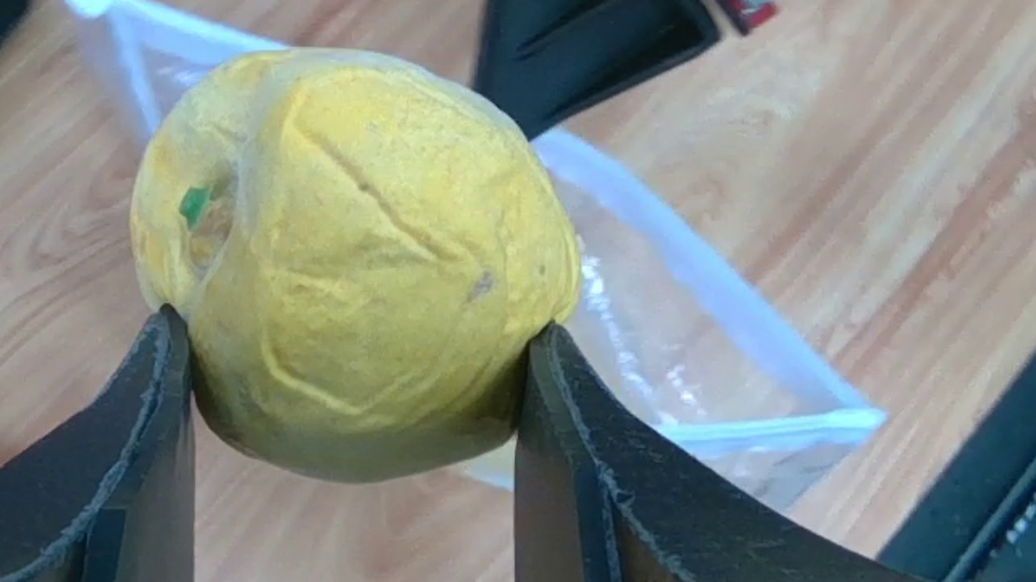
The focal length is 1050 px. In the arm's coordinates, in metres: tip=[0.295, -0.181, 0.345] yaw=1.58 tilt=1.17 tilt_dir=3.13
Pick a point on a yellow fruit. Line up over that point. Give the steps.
Yellow fruit: pixel (350, 221)
Going straight down, the gripper lands at: (370, 351)
Offset right in the image ≈ -0.003 m
Offset up in the image ≈ 0.013 m
Image right, in the arm's axes = (cos(yaw), sin(yaw)) = (cos(1.58), sin(1.58)) = (-0.009, 1.000)
Image up, in the arm's axes = (-sin(yaw), cos(yaw)) = (-1.000, -0.009)
Move = offset right · image right + offset up · image up = -0.003 · (-0.009, 1.000) + 0.013 · (-1.000, -0.009) = (-0.013, -0.003) m
New position = tip + move = (0.295, -0.181) + (-0.013, -0.003) = (0.282, -0.184) m
Length of the move = √((-0.013)² + (-0.003)²) = 0.013 m
Lined up before the move (within 0.02 m)? 0.013 < 0.02, so yes
